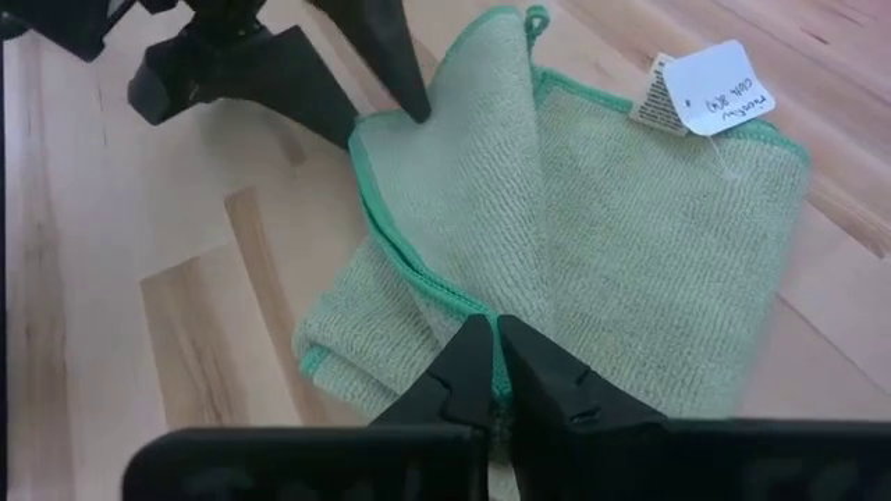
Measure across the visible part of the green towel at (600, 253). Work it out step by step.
Actual size: about 16.0 cm
Edge pixels: (359, 183), (768, 303)
Size in the image = sqrt((768 - 359)^2 + (303 - 183)^2) = 426 px
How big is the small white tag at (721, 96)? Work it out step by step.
Actual size: about 3.4 cm
Edge pixels: (704, 50), (733, 126)
Size in the image = sqrt((733 - 704)^2 + (126 - 50)^2) = 81 px
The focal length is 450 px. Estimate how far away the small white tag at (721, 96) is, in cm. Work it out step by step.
Depth = focal length * actual size / size in the image = 450 * 3.4 / 81 = 18.9 cm
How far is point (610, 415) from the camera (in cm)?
6.0
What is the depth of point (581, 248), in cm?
18.2
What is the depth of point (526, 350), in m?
0.084
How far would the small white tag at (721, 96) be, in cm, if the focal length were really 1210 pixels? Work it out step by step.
Depth = focal length * actual size / size in the image = 1210 * 3.4 / 81 = 50.8 cm
